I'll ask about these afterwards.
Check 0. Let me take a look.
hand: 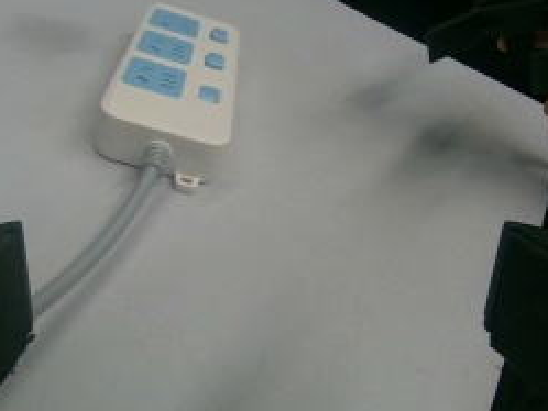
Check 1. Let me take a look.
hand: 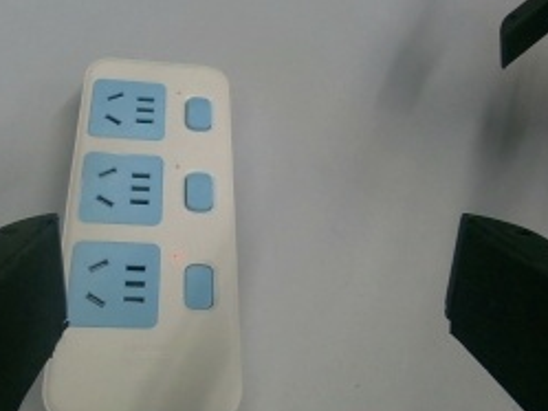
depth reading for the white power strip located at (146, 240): 7.4in
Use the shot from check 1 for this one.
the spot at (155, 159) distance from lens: 8.0in
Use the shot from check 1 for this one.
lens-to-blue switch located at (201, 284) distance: 7.3in
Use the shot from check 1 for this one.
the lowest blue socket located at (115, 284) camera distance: 6.9in
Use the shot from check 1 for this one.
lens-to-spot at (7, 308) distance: 2.8in
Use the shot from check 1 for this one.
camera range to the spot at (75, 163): 7.7in
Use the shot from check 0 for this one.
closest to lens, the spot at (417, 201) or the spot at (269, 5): the spot at (417, 201)
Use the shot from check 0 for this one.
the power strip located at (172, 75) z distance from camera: 10.9in
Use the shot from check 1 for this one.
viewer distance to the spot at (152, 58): 10.5in
